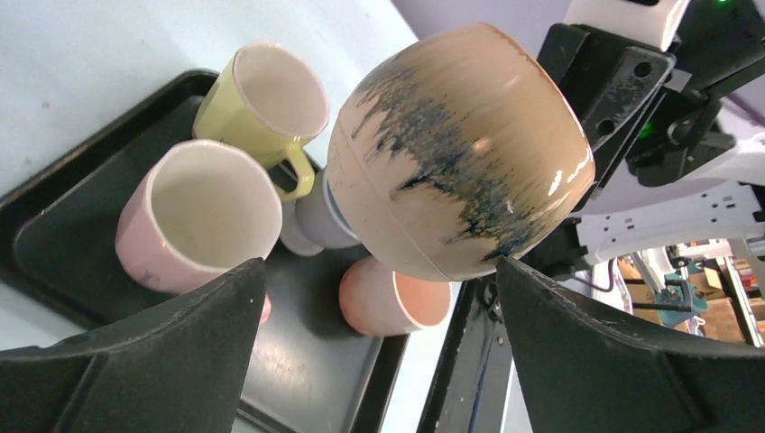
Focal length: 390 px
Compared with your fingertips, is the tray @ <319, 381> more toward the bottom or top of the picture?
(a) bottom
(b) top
(a) bottom
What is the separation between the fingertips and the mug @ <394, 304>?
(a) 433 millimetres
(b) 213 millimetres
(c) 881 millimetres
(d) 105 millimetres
(b) 213 millimetres
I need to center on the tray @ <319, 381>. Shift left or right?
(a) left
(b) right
(a) left
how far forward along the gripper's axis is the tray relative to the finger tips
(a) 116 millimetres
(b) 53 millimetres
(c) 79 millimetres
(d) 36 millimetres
(d) 36 millimetres
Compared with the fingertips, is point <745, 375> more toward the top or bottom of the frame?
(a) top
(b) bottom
(b) bottom
